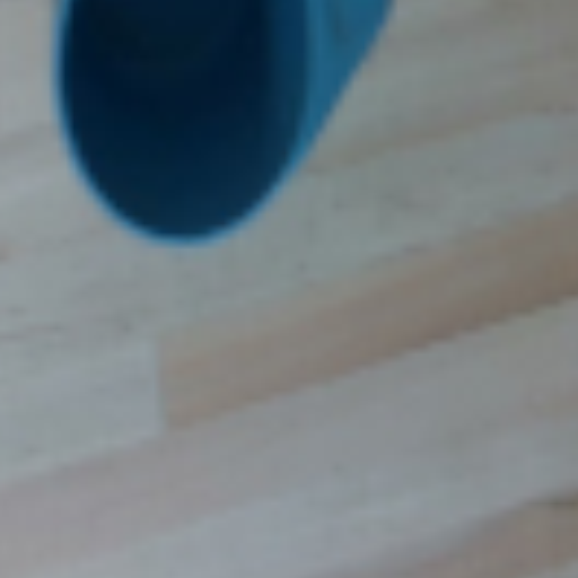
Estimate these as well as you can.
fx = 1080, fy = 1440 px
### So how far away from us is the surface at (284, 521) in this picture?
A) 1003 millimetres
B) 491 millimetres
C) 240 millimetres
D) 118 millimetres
B)

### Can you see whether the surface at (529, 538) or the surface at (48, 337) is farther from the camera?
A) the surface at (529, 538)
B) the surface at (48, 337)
A)

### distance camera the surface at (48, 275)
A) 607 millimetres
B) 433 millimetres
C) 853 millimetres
B)

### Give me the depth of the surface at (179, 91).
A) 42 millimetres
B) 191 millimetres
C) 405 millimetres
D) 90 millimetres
C)

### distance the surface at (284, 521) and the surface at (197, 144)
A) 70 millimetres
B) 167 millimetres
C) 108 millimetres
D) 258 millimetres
B)

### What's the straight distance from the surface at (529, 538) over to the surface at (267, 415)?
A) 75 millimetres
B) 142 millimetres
B)

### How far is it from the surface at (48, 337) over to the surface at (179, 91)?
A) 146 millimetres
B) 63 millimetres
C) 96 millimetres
C)

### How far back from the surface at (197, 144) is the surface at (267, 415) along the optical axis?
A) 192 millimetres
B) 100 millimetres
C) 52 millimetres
B)

